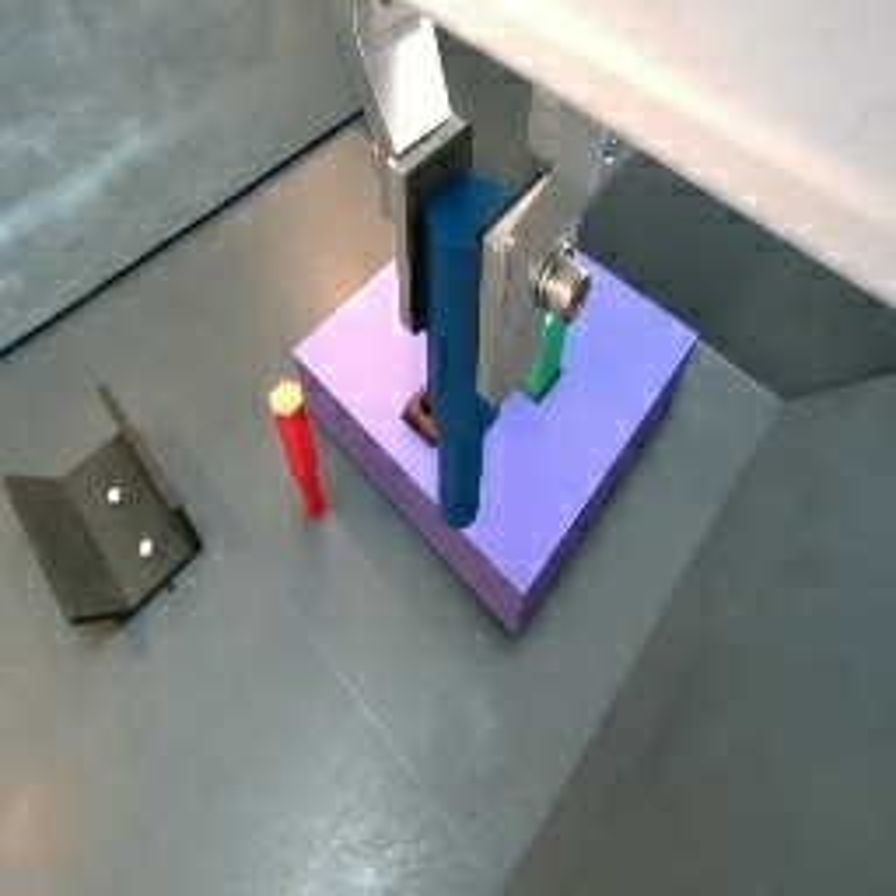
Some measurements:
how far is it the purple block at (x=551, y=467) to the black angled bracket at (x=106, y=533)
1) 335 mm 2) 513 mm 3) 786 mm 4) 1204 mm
1

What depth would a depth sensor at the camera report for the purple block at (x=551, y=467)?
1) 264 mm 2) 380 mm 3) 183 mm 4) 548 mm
2

